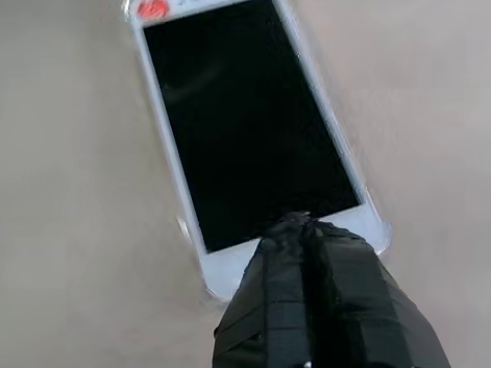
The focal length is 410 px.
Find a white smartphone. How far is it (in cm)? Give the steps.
Position in the image: (235, 9)
Edge pixels: (167, 150), (326, 101)
Size in pixels = sqrt((326 - 167)**2 + (150 - 101)**2) = 166 px
Physical size ~ 6.1 cm
Depth = focal length * physical size / size in pixels = 410 * 6.1 / 166 = 15.1 cm
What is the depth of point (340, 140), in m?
0.148
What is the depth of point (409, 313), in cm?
6.3
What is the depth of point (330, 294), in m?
0.065
